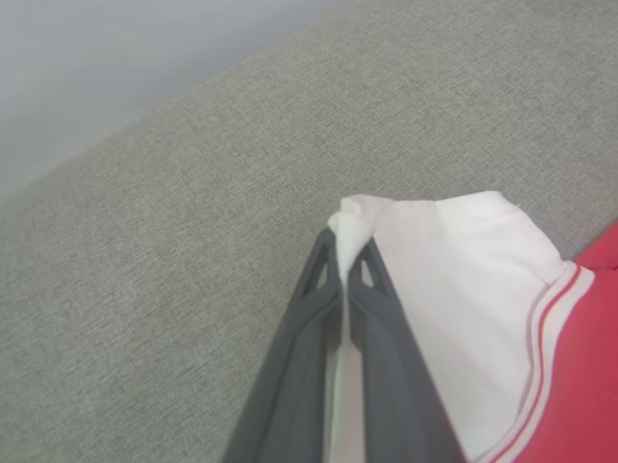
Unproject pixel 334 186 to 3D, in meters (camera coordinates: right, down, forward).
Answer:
(0.015, -0.026, 0.212)

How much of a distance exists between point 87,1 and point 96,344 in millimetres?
260

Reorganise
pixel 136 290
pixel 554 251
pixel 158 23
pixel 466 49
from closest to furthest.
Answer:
1. pixel 554 251
2. pixel 136 290
3. pixel 466 49
4. pixel 158 23

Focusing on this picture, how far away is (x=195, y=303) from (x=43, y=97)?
0.270 m

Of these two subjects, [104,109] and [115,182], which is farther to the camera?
[104,109]

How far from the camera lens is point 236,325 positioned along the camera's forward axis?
0.634 feet

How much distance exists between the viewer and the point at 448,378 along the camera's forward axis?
160mm

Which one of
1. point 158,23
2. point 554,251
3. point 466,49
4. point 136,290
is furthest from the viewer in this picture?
point 158,23

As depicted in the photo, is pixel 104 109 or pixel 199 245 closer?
pixel 199 245

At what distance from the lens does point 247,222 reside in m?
0.212

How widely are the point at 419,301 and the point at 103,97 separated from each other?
0.354m

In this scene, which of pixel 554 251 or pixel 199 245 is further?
pixel 199 245

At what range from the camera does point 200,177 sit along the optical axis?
22.9 centimetres

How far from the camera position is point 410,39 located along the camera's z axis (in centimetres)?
24.9

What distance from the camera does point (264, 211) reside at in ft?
0.700

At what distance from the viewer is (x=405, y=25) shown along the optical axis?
0.256 m

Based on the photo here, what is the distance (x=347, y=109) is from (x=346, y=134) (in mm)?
20

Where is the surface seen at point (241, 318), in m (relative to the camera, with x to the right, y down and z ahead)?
(-0.032, 0.042, 0.194)

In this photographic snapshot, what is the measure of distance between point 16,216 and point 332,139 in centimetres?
19.3

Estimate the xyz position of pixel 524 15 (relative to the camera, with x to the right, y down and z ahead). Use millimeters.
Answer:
(155, -157, 243)

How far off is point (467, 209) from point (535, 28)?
0.169m

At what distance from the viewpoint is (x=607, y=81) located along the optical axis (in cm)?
21.3

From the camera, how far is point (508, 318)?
0.166 metres
